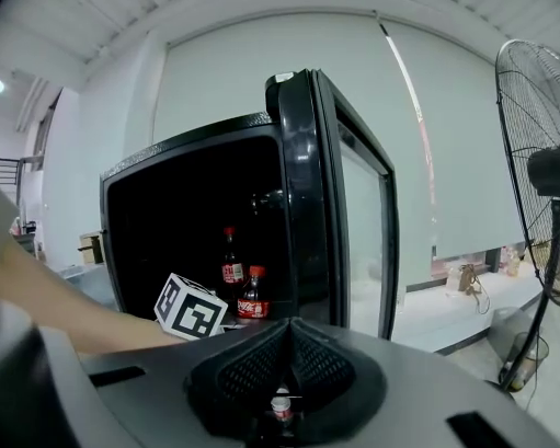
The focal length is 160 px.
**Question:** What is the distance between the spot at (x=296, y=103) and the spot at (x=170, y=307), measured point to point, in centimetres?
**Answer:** 27.6 cm.

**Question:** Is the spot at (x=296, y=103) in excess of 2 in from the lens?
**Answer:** Yes.

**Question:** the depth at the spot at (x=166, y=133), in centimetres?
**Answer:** 86.3 cm.

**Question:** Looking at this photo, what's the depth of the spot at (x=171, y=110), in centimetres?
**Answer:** 85.1 cm.

